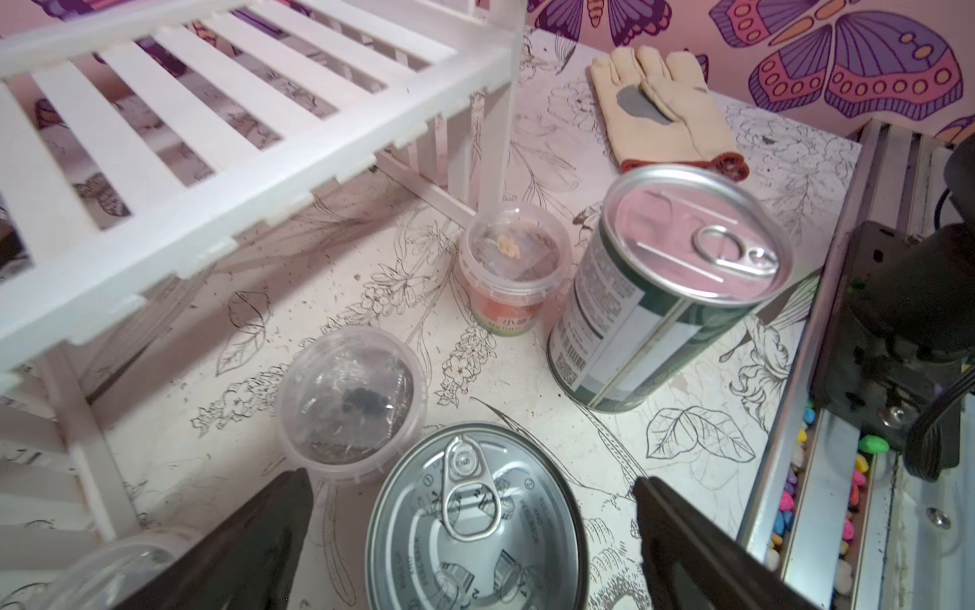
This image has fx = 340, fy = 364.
required lateral move for the green-striped can seen at x=688, y=252:
Right.
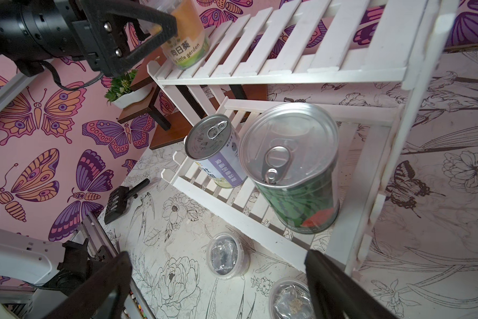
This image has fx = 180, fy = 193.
required lateral move for the pale-labelled can seen at x=211, y=146:
Left.
